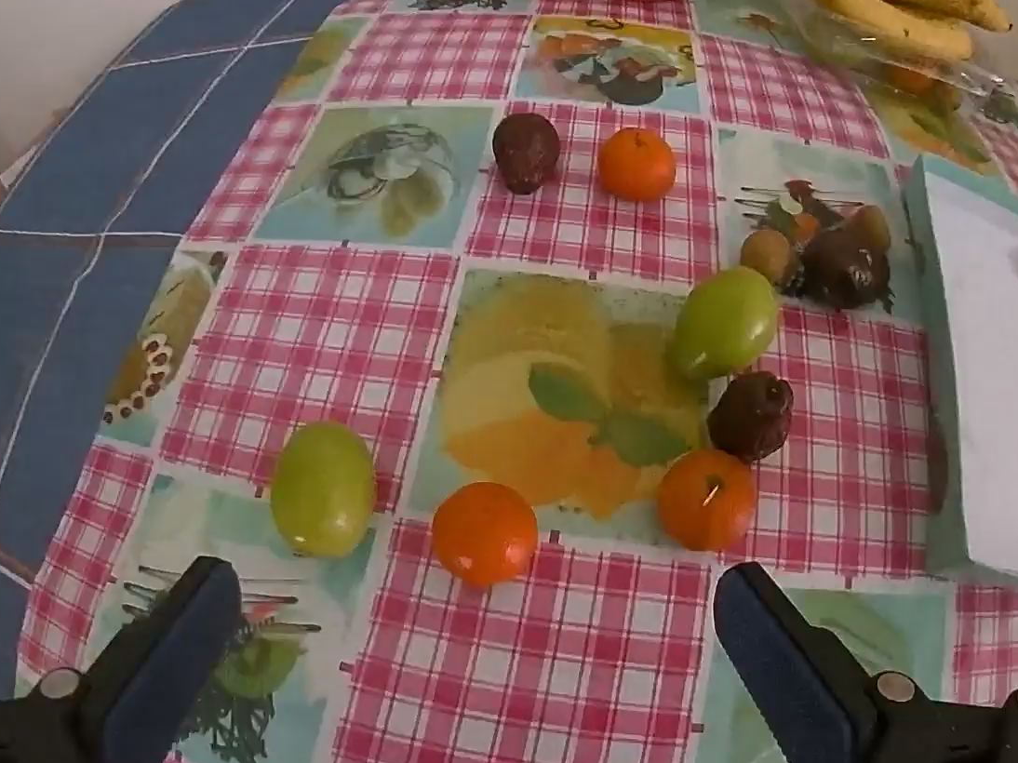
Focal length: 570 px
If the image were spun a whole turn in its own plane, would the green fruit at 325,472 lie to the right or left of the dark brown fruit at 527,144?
left
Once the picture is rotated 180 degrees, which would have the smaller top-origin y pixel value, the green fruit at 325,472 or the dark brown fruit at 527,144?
the green fruit
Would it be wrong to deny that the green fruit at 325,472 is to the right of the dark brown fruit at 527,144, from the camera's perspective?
no
